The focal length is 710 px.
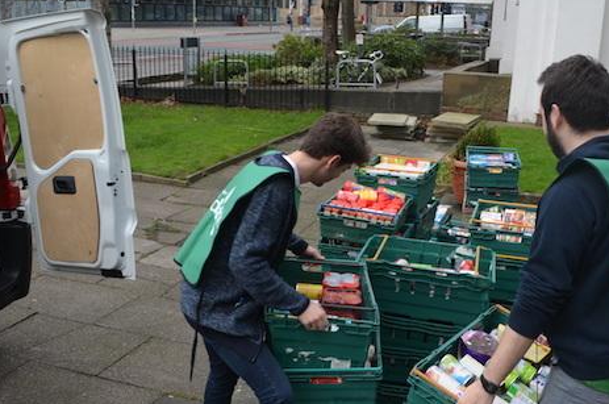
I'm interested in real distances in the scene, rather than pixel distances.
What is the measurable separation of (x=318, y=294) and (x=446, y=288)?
0.67 m

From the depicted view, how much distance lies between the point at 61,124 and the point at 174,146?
23.5 feet

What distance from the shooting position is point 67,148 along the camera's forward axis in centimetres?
458

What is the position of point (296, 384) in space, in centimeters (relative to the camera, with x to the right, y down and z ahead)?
(-3, 83, 320)

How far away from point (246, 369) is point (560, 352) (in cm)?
136

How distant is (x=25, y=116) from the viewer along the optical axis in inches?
181

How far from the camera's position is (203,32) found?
54.7m

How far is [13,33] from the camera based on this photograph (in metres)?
4.56

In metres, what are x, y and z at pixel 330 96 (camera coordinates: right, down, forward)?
(0.59, -2.33, 15.72)

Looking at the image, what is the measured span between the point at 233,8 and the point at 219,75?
2307 inches

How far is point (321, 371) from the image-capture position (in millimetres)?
3165

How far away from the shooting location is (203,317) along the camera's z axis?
3075mm

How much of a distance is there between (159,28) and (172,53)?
34689 millimetres

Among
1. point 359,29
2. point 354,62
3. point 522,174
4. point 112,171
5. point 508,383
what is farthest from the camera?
point 359,29

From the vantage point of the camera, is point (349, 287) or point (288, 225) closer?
point (288, 225)

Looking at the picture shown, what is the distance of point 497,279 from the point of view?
4.41m

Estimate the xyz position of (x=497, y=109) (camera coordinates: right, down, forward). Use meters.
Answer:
(3.90, -1.86, 14.11)

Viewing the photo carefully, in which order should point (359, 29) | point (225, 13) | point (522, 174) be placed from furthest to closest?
point (225, 13)
point (359, 29)
point (522, 174)

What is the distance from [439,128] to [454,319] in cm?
1016

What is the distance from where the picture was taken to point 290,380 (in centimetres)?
319

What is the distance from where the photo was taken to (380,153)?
482 inches

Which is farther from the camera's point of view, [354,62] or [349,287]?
[354,62]

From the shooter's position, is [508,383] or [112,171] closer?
[508,383]
